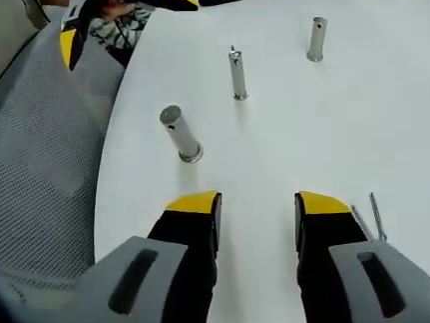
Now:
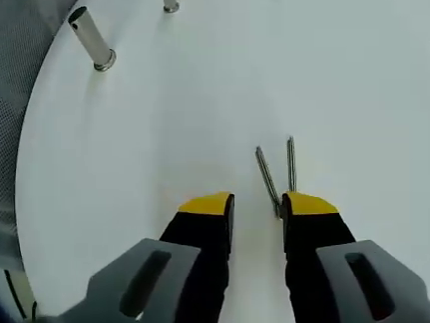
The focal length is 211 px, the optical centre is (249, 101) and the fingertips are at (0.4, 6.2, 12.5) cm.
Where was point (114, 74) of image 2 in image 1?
[204, 165]
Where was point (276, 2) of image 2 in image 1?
[325, 76]
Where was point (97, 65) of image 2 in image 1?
[185, 157]
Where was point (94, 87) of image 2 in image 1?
[187, 178]
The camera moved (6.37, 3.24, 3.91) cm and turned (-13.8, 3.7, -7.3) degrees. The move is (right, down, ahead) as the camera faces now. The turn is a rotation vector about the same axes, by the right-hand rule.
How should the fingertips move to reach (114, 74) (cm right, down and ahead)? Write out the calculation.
Same point in image 1: (204, 165)
Lens distortion: too large to triangulate
Depth ≈ 16.4 cm
Right of the camera ≈ -12.4 cm
Down from the camera ≈ -2.5 cm
From the fingertips = (right, down, depth) − fingertips = (-12.4, -2.5, 16.4) − (0.4, 6.2, 12.5) = (-12.8, -8.7, 3.9) cm
If I closed now, would that point be between the fingertips? no
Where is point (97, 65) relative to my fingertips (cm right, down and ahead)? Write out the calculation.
Same point in image 1: (185, 157)
Lens distortion: too large to triangulate
Depth ≈ 16.0 cm
Right of the camera ≈ -14.4 cm
Down from the camera ≈ -3.4 cm
From the fingertips = (right, down, depth) − fingertips = (-14.4, -3.4, 16.0) − (0.4, 6.2, 12.5) = (-14.8, -9.6, 3.5) cm
If I closed now, would that point be between the fingertips? no
